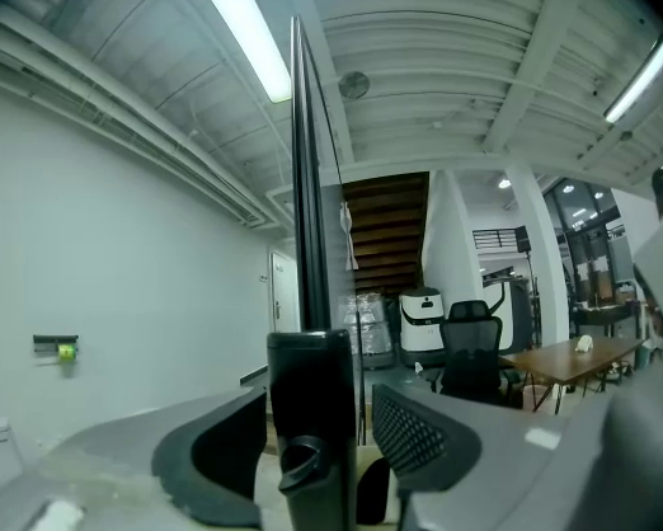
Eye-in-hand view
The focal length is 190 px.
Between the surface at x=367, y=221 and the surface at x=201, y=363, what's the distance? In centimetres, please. 268.1 centimetres.
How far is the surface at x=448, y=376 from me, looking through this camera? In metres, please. 1.282 metres.
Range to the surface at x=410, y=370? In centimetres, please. 208.4 centimetres.
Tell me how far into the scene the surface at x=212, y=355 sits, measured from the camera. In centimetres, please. 161.2 centimetres.
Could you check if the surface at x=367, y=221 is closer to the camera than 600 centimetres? Yes.
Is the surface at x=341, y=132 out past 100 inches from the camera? No.
